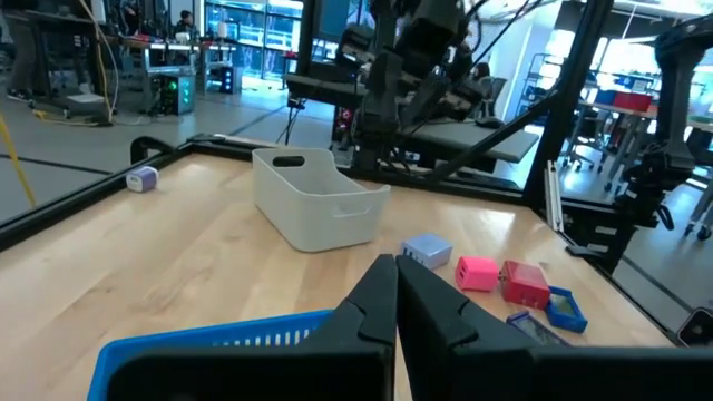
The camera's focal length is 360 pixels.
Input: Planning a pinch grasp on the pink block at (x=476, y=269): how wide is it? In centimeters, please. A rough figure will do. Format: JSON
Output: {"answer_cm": 5}
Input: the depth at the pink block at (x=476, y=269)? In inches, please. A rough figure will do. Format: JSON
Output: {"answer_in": 17}
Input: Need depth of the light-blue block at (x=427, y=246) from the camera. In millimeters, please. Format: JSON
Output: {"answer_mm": 465}
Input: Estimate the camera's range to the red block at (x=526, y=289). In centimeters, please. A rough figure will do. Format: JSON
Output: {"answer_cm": 42}
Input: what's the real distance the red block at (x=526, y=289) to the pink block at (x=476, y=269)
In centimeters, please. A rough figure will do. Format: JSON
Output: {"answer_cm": 6}
